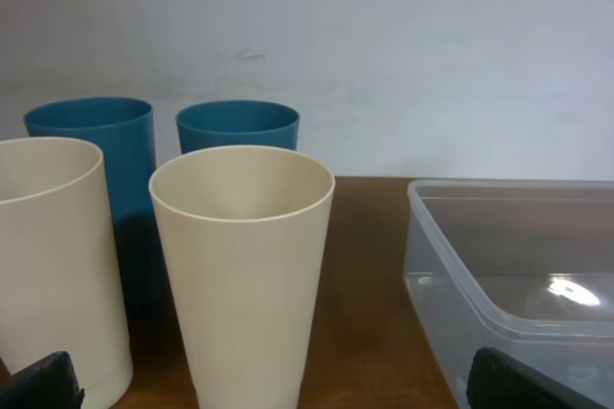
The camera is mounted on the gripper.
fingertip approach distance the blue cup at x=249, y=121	10in
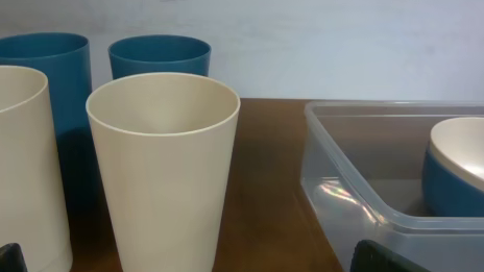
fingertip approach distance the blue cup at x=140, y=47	10in
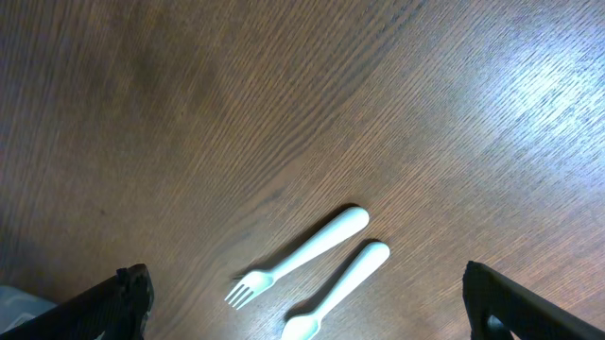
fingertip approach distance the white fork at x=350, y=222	5in
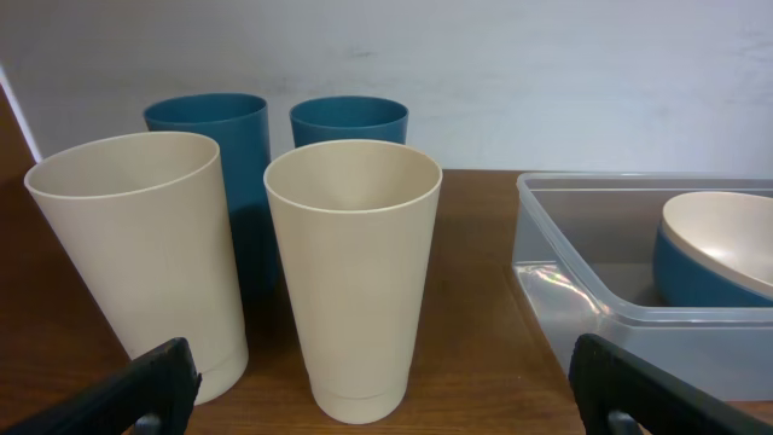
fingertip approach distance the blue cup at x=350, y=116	10in
